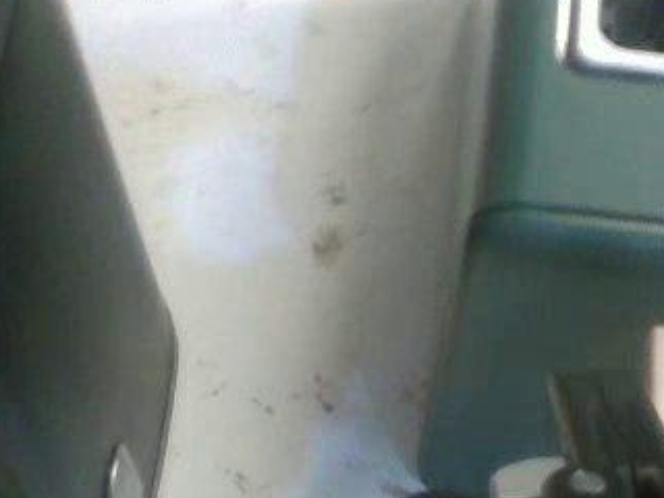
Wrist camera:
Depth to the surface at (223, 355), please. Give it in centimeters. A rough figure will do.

40 centimeters or so.

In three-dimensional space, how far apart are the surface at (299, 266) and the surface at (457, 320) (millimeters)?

That's roughly 149 millimeters.

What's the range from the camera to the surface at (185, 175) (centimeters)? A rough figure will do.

About 44 centimeters.

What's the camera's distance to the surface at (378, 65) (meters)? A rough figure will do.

Close to 0.46 meters.

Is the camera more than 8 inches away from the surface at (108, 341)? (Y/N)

Y.

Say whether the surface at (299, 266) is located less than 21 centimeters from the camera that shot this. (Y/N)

N.

